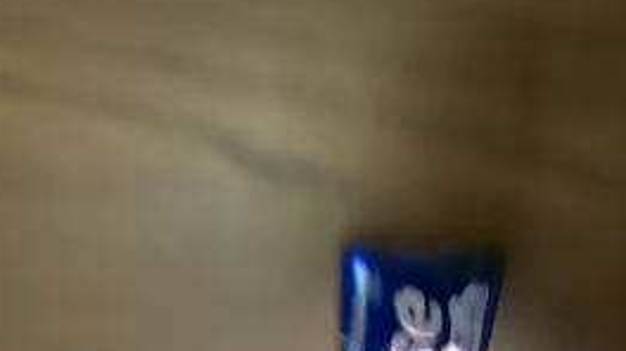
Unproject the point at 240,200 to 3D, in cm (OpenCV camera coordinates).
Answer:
(-1.8, 0.7, 21.2)

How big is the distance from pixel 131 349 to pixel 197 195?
4.6 centimetres

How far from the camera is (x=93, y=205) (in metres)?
0.219

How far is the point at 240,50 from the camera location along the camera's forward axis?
21.1 cm

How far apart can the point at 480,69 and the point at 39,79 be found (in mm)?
116

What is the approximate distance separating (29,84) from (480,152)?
0.120 meters

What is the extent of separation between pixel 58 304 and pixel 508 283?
12.2 cm

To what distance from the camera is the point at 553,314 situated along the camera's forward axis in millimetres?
199

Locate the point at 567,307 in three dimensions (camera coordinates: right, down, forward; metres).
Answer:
(0.068, 0.035, 0.198)

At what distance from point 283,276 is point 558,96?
0.285 feet

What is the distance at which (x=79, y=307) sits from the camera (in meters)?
0.220

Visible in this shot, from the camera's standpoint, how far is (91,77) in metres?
0.218

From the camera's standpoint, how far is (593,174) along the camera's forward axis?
19.6cm

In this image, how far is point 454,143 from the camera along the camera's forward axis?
0.663 ft

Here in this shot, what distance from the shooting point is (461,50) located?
0.201 meters

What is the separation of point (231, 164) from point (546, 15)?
0.091 metres

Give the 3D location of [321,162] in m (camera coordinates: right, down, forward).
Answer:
(0.003, -0.003, 0.208)

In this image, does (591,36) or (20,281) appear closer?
(591,36)

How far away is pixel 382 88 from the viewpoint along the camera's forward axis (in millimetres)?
205

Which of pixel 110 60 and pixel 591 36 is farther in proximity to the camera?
pixel 110 60
